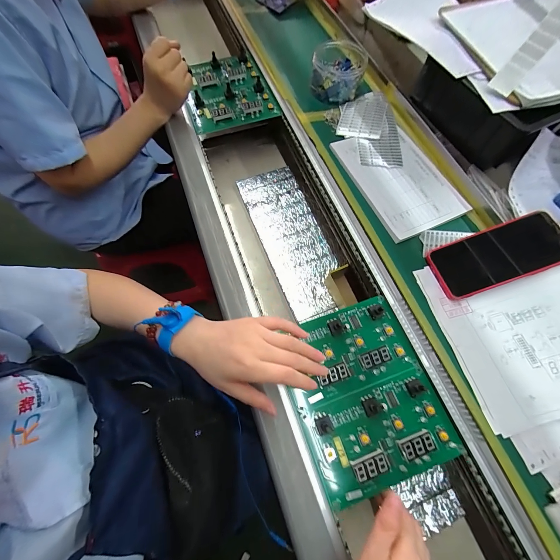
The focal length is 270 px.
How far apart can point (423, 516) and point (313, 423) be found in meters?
0.217

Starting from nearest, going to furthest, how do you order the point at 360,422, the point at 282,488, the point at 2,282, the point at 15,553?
the point at 15,553 → the point at 2,282 → the point at 282,488 → the point at 360,422

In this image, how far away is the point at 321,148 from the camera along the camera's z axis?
46.0 centimetres

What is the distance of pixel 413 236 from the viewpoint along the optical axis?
0.399 metres

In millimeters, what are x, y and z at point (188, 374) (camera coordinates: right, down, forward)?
(-147, 151, 426)

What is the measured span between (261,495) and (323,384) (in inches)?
9.66

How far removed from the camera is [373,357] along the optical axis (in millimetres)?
337

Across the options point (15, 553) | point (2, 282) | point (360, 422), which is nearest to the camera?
point (15, 553)

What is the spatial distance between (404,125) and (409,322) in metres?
0.359

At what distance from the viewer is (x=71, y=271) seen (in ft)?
1.104

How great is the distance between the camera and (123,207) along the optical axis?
591 millimetres

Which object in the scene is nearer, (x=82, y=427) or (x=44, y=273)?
(x=82, y=427)

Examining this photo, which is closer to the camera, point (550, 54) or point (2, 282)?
point (2, 282)

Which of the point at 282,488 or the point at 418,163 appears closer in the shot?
the point at 282,488

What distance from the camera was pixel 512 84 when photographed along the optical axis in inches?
13.79

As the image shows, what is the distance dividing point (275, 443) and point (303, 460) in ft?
0.109

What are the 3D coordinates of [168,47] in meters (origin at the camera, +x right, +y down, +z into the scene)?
(-0.177, -0.368, 0.418)

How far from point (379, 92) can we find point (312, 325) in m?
0.451

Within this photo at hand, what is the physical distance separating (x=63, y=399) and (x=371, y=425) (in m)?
0.323

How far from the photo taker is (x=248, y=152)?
2.063 ft

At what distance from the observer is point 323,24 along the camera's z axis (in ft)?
1.963

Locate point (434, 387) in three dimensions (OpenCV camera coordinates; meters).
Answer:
(0.193, 0.134, 0.340)

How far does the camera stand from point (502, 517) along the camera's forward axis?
29.3 centimetres
